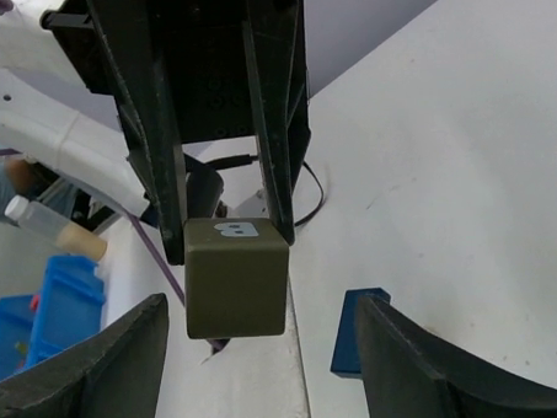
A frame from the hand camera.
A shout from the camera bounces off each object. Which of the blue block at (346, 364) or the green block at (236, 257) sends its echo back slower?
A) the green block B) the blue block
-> B
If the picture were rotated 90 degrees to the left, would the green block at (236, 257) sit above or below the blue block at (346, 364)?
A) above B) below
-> B
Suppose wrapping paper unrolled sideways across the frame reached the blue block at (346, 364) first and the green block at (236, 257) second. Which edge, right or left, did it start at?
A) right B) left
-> A
